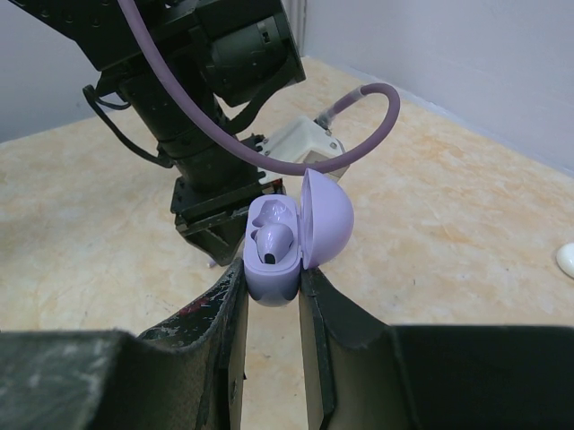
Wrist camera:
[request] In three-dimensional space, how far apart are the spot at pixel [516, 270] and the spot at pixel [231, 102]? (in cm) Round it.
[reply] ~36cm.
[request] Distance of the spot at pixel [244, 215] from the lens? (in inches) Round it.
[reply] ~12in.
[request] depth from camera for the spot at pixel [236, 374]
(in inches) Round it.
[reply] ~4in.
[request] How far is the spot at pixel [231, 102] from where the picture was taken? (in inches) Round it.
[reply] ~10in.
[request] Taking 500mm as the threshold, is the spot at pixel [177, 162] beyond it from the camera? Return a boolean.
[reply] False
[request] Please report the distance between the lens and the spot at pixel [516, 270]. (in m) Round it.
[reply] ~0.39m.
